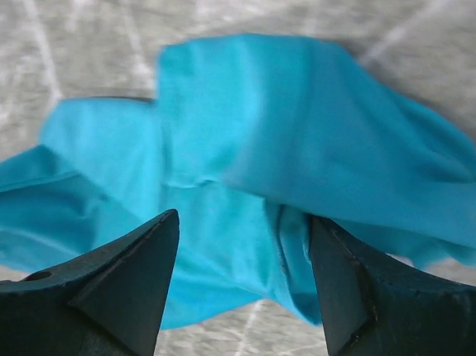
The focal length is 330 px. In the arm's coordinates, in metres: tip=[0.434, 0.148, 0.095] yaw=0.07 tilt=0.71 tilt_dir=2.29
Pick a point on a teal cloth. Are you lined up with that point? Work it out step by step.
Teal cloth: pixel (343, 155)
Spot straight below the gripper: (302, 170)
Error right in the image ≈ 0.040 m
Error up in the image ≈ 0.029 m
Image right, in the arm's axes = (cos(yaw), sin(yaw)) = (cos(0.07), sin(0.07)) = (0.998, 0.070)
Image up, in the arm's axes = (-sin(yaw), cos(yaw)) = (-0.070, 0.998)
Move = error right * image right + error up * image up = 0.040 * (0.998, 0.070) + 0.029 * (-0.070, 0.998) = (0.038, 0.032) m
Target = tip + move = (0.434, 0.148) + (0.038, 0.032) = (0.472, 0.180) m
Length of the move = sqrt(0.038^2 + 0.032^2) = 0.050 m
Lined up (within 0.02 m)? 0.050 >= 0.02, so no
